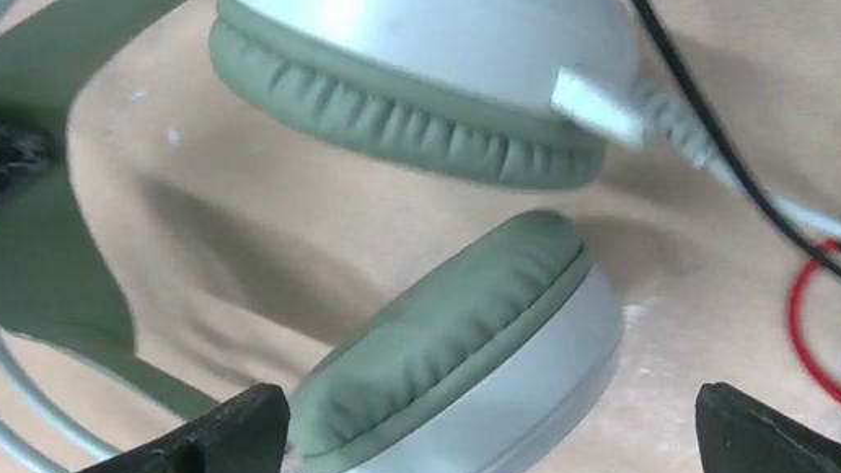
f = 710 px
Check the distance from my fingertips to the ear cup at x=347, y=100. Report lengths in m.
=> 0.065
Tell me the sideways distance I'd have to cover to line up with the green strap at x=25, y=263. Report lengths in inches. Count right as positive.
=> -6.2
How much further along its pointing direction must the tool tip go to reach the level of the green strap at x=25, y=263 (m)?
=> 0.082
